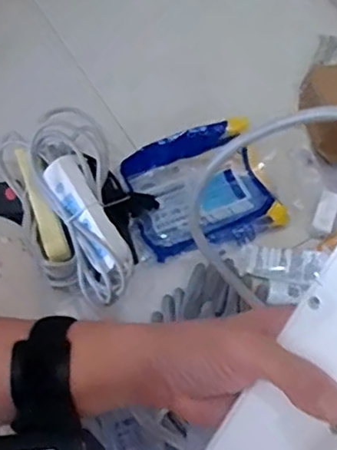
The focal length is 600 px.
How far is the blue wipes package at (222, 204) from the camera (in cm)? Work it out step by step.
Edge pixels: (138, 233), (267, 188)
Real span ≈ 22.4 cm
Span in pixels = √((267 − 138)² + (233 − 188)²) = 137 px
Depth = focal length × real span / span in pixels = 600 × 22.4 / 137 = 98.1 cm
